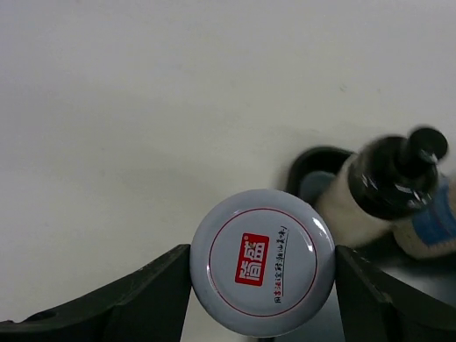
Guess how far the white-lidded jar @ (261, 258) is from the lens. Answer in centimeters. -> approx. 13.5 centimeters
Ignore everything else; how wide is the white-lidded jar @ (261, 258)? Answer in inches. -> approx. 2.3 inches
